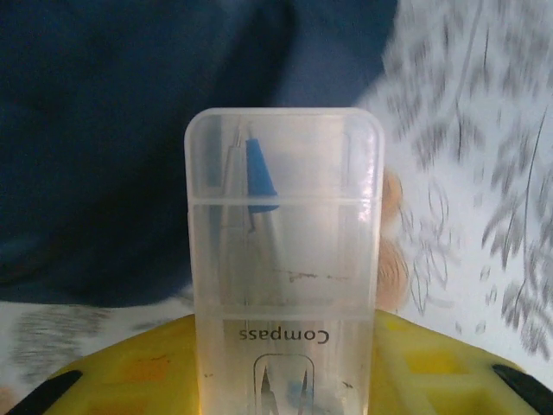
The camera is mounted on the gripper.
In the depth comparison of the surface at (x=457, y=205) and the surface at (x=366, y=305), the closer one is the surface at (x=366, y=305).
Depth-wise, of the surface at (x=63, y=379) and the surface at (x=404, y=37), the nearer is the surface at (x=63, y=379).
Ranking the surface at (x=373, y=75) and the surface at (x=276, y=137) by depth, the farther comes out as the surface at (x=373, y=75).
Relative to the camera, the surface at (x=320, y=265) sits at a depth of seven centimetres.
